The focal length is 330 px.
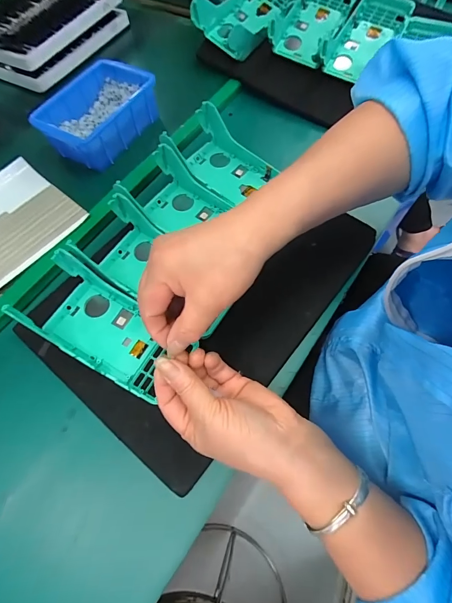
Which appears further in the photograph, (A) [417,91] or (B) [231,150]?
(B) [231,150]

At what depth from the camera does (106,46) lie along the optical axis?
563 millimetres

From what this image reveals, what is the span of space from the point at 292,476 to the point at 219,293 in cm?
13.7

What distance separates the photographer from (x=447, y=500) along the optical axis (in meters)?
0.19

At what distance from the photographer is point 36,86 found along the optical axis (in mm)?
516

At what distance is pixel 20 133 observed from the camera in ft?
1.63

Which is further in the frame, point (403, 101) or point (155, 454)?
point (155, 454)

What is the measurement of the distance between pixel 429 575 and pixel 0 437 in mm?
412

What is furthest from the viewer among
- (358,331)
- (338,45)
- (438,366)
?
(338,45)

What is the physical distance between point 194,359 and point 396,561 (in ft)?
0.64

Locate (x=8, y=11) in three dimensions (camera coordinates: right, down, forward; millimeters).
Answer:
(-348, -465, 543)

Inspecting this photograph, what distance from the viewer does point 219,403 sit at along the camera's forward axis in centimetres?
24.0

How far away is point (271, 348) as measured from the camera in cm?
33.1

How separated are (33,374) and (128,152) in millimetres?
309

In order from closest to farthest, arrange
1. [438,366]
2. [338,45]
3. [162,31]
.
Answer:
1. [438,366]
2. [338,45]
3. [162,31]

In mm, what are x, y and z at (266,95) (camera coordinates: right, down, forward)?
(60, -302, 486)

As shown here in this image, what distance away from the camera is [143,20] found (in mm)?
605

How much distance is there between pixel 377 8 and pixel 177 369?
600 mm

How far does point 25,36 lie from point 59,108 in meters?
0.17

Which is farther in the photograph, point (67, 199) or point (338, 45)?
point (338, 45)

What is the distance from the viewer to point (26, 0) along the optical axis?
1.818ft

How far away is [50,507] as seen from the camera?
14.14 inches

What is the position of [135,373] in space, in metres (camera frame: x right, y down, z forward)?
(-0.087, 0.071, 0.320)
